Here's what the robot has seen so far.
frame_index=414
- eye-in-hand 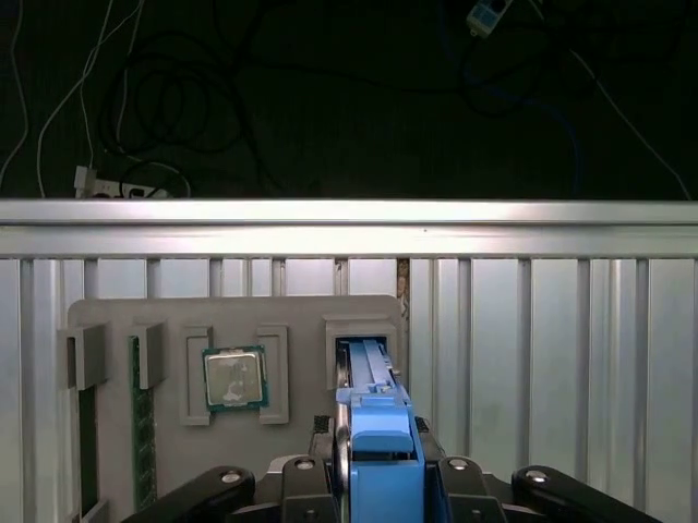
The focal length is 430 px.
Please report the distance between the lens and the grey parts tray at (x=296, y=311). 10.6in
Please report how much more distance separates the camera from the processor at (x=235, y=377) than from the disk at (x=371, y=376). 3.3in
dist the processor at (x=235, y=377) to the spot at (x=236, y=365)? 0.3in
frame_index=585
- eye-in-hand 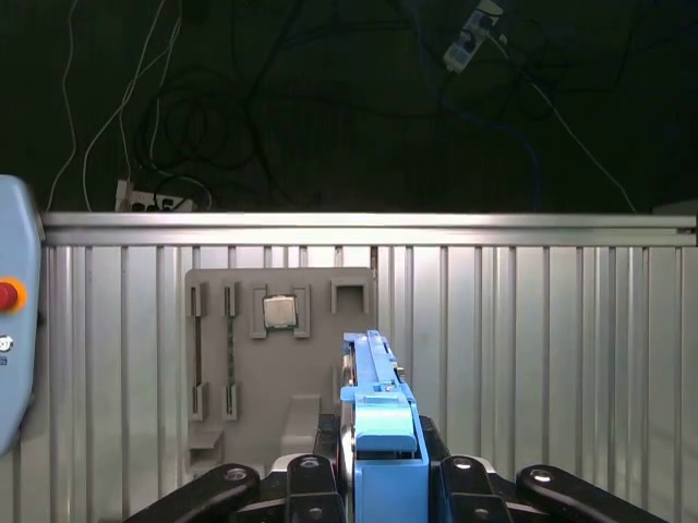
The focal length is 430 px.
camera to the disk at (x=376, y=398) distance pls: 5.4in
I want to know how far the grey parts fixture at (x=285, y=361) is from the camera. 18.8in
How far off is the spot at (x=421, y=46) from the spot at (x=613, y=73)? 24.7in
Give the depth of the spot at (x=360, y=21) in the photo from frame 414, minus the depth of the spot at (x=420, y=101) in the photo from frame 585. -9.4in
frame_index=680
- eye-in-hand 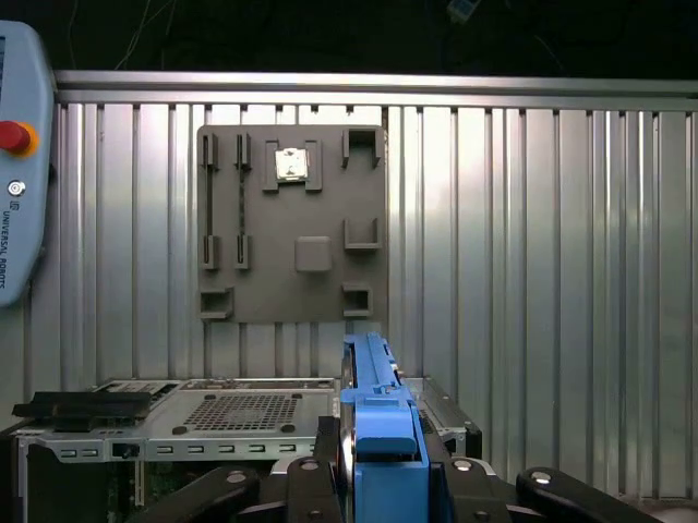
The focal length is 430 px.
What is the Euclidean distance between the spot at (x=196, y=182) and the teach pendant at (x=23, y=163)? 6.7in
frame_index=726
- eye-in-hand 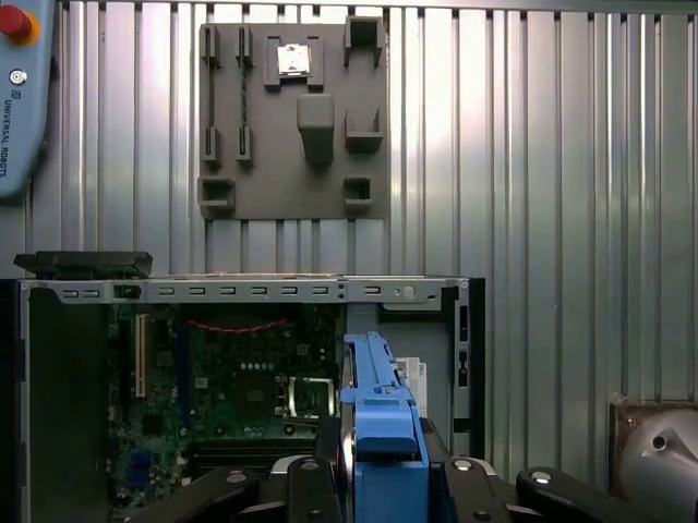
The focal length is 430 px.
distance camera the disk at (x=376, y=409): 5.0in
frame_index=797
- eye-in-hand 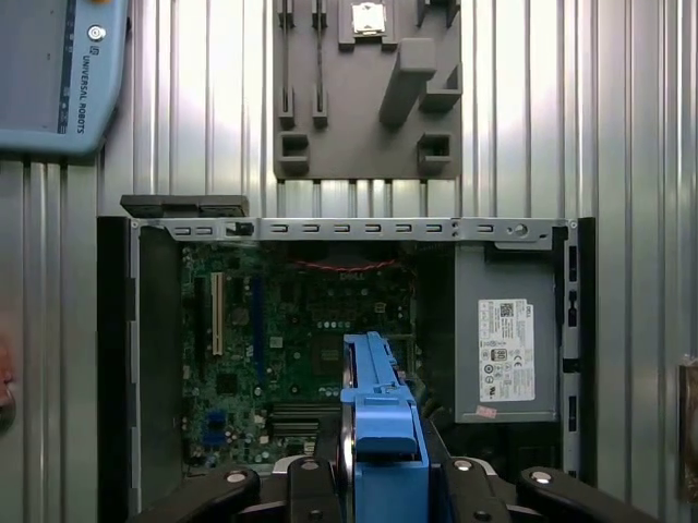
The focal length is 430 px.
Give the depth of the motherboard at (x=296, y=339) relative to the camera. 18.2in
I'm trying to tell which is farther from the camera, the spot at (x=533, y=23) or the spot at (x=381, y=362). The spot at (x=533, y=23)
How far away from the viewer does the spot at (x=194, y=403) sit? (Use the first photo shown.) 10.2in
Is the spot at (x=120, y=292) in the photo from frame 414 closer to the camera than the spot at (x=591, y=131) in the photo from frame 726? Yes
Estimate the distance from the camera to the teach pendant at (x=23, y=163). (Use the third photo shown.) 17.3in
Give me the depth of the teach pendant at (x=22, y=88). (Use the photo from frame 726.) 17.3in
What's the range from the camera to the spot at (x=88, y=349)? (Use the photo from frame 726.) 16.4in
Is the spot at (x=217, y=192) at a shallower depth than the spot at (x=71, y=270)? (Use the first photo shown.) No
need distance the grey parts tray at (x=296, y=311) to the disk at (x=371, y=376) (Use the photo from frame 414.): 4.2in
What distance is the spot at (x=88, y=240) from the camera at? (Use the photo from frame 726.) 18.8in
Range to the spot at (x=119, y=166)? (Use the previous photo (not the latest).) 18.9in
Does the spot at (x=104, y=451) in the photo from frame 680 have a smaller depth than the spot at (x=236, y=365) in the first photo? No
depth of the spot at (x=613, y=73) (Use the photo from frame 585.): 53.8in
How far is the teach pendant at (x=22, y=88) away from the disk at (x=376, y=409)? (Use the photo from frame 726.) 20.4in
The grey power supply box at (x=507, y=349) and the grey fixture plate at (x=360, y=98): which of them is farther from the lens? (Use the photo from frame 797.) The grey fixture plate
